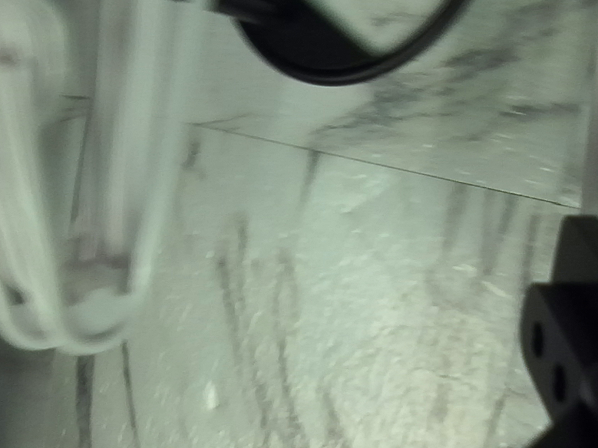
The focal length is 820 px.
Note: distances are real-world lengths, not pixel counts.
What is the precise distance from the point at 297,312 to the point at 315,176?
7.4 cm

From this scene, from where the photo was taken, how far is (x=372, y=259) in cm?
43.2

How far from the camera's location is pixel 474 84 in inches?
15.78

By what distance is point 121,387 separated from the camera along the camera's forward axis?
1.753ft

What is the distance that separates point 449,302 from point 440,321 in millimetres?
11

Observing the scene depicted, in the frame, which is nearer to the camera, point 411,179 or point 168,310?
point 411,179

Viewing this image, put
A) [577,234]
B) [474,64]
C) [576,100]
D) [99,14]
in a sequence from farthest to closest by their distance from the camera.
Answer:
[99,14], [474,64], [576,100], [577,234]

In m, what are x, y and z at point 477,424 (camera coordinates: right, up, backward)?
(0.085, -0.095, -0.396)

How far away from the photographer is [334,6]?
446mm

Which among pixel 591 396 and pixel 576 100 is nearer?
pixel 591 396

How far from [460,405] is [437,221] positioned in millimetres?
89

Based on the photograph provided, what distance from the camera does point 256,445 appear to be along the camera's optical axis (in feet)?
1.551

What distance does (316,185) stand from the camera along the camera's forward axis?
17.78 inches

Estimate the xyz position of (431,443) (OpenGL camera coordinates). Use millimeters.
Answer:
(65, -108, -410)

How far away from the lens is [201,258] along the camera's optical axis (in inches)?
19.58

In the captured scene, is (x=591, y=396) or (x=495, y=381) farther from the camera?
(x=495, y=381)

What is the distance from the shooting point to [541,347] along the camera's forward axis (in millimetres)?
150

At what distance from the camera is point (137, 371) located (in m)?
0.526

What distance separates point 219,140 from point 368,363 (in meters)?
0.156

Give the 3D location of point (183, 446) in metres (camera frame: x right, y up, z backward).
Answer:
(-0.071, -0.136, -0.506)

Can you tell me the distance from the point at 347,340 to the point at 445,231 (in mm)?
79

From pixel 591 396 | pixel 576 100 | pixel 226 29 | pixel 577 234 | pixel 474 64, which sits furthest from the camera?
pixel 226 29

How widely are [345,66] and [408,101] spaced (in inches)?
1.52
